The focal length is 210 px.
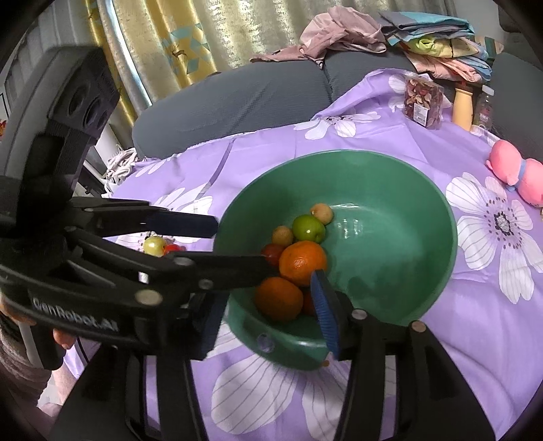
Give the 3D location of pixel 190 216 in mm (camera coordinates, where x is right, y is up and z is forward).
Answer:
(-62, 4, 148)

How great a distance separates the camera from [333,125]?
420 millimetres

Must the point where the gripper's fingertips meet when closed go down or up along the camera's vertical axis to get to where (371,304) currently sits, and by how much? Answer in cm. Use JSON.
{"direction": "down", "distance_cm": 3.9}

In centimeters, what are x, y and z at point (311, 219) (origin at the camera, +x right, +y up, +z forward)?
(4.2, 0.2, 22.3)

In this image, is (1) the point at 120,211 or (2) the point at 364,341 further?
(1) the point at 120,211

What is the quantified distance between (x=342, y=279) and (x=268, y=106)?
0.533 meters

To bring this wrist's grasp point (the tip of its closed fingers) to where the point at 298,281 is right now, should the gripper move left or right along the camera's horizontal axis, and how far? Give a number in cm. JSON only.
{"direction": "right", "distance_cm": 2.1}

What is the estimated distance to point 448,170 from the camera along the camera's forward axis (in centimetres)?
25.8

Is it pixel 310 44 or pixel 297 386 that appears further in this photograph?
pixel 310 44

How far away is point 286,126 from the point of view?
0.517m

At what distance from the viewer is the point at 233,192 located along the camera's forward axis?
30.6cm

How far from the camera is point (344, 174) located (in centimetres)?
23.0

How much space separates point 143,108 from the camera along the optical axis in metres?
0.886

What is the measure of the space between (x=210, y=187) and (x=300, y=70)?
43.2 cm

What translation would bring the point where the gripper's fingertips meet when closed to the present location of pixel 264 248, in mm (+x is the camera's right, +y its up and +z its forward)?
(-10, 9, 91)

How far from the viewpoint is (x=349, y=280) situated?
189 mm

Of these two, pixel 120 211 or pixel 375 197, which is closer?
pixel 120 211

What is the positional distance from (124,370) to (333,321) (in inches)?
3.31

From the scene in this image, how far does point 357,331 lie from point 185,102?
2.505 ft

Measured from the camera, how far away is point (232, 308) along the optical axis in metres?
0.124

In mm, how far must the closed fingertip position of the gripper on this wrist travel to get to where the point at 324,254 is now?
72

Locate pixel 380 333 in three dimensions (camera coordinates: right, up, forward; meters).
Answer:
(0.042, -0.044, 0.065)

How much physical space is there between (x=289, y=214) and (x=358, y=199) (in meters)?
0.086

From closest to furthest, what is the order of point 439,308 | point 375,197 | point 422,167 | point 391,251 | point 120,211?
point 120,211 < point 439,308 < point 391,251 < point 375,197 < point 422,167

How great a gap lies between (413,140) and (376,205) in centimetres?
20.7

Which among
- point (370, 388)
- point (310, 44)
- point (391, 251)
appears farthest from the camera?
point (310, 44)

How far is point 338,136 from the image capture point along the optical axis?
368 millimetres
